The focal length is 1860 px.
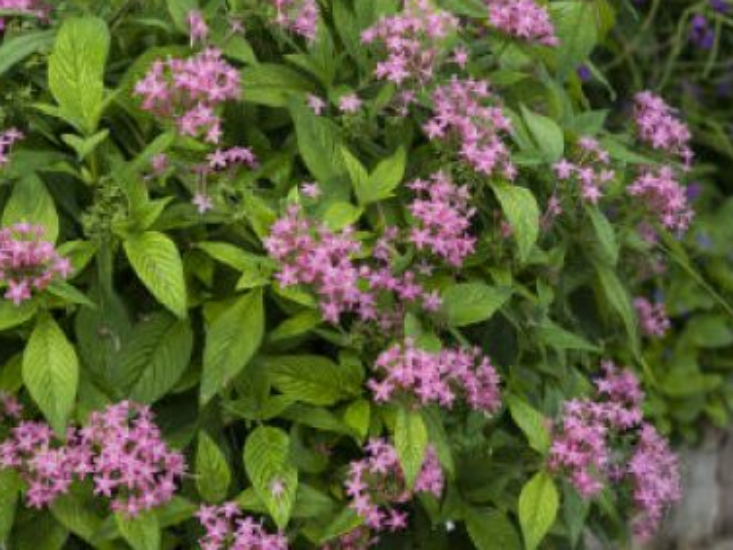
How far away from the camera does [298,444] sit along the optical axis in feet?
6.67

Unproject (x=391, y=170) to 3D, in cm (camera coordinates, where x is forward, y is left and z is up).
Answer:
(208, -3, 12)

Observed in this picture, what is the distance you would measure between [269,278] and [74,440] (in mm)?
265

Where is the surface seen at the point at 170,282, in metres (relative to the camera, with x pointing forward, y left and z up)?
(1.94, 0.20, -0.01)

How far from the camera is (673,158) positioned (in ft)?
8.44

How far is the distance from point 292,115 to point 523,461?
49cm

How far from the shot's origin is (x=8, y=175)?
2.03m

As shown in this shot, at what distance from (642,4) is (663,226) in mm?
1475

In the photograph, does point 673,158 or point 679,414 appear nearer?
point 673,158

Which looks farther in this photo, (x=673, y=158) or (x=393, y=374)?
(x=673, y=158)

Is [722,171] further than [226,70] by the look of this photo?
Yes

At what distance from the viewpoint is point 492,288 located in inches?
82.0

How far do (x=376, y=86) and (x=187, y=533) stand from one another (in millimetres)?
560

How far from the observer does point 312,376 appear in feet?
6.68

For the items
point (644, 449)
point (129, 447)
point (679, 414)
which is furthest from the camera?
point (679, 414)

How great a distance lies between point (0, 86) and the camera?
2.15 metres

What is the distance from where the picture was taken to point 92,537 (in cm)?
199

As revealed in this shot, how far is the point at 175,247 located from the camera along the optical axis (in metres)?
1.98

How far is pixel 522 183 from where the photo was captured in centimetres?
219

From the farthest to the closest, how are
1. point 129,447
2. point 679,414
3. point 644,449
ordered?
point 679,414, point 644,449, point 129,447

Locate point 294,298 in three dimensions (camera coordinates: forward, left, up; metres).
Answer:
(1.95, 0.07, -0.02)

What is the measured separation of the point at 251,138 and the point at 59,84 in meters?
0.24

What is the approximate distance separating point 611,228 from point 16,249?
738mm
